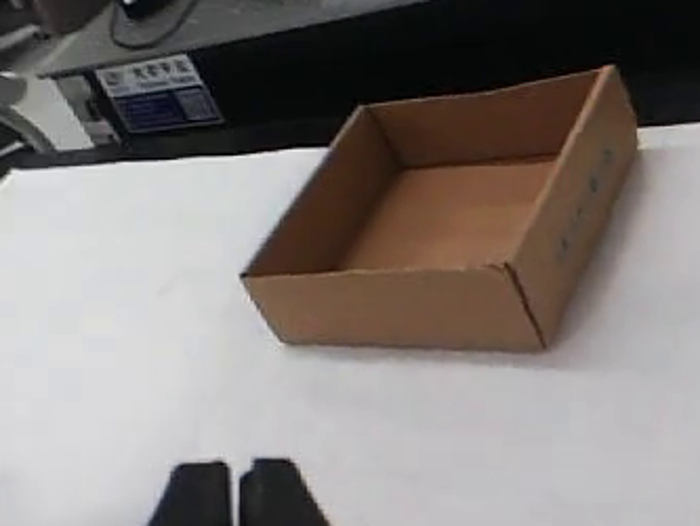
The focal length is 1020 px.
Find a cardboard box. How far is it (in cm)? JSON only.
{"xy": [448, 221], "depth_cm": 55.5}
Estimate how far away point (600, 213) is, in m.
0.490
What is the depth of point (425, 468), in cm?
43.0
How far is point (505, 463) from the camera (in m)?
0.412
